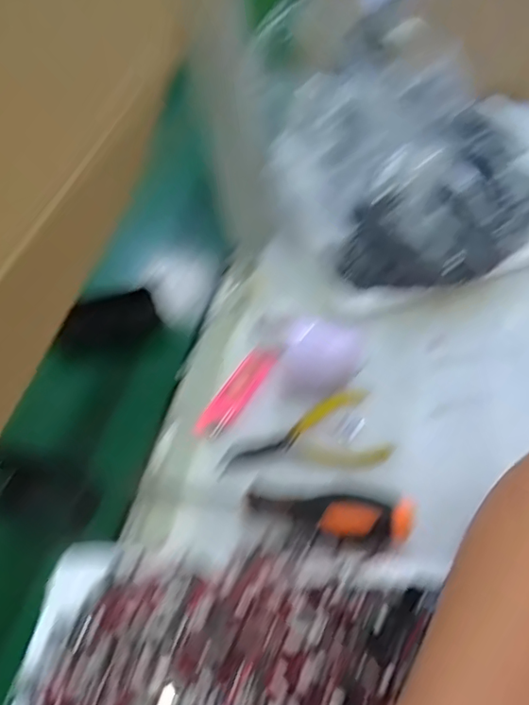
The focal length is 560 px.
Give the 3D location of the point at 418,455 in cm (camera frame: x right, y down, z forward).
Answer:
(10.4, 7.0, 38.1)

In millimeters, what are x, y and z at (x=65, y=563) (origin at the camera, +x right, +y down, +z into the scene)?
(-126, 133, 356)

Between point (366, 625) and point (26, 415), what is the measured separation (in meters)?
0.31

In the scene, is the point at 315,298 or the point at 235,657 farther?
the point at 315,298

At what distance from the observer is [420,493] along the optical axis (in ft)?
1.17

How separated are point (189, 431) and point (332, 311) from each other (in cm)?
15.2

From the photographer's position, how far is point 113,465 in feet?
1.59

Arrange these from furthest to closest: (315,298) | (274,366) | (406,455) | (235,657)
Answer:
(315,298), (274,366), (406,455), (235,657)

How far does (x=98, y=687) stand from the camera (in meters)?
0.27

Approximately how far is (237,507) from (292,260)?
22.6 cm

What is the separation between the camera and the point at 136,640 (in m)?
0.28

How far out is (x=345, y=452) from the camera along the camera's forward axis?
1.271 ft

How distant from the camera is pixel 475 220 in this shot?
45.6 centimetres

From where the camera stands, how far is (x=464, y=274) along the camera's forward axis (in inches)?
17.40

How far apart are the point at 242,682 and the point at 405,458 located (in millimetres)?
177

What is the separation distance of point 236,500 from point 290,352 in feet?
0.39

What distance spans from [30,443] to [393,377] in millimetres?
289

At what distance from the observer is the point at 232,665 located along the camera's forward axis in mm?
270

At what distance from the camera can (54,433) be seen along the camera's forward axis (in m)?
0.47

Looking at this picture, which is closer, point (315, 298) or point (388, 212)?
point (388, 212)

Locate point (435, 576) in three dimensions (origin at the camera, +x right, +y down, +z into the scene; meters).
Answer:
(0.094, 0.123, 0.310)

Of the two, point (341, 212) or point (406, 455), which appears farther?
point (341, 212)

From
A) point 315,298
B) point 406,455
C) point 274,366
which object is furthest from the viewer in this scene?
point 315,298
